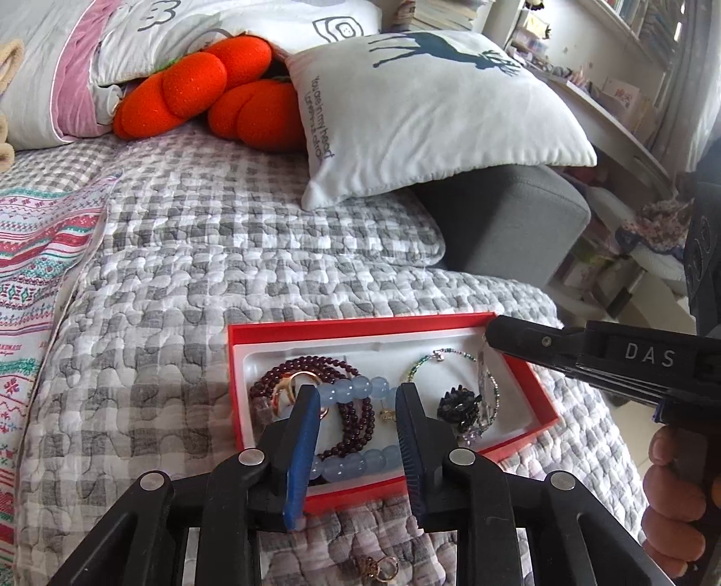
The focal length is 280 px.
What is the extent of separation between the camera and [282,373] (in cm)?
16.1

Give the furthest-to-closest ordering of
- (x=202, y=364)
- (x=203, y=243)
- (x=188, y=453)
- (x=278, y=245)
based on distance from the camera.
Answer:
(x=278, y=245) > (x=203, y=243) > (x=202, y=364) > (x=188, y=453)

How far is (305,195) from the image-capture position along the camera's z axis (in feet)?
1.27

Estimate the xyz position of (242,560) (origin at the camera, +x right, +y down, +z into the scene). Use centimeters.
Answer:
(-2.2, 4.7, 4.4)

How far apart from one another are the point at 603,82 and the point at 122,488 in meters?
1.80

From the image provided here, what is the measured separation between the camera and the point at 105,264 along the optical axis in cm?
23.4

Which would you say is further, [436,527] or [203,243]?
[203,243]

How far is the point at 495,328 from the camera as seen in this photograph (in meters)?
0.17

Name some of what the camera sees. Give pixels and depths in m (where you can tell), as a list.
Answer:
- dark red bead bracelet (315, 364)
- red box (360, 326): 0.189 m
- pale blue bead bracelet (356, 388)
- thin beaded bangle (432, 359)
- orange cushion (198, 86): 0.427 m

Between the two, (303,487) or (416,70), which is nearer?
(303,487)

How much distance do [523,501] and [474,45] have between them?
583 mm

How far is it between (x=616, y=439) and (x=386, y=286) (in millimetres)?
291

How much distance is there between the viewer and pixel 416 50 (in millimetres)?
368

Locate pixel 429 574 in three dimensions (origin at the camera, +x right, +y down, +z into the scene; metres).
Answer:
(0.038, 0.151, 0.136)

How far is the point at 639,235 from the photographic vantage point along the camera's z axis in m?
0.57

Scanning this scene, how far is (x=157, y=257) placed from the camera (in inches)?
10.13

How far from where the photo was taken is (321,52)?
0.42 meters

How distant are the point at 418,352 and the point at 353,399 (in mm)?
57
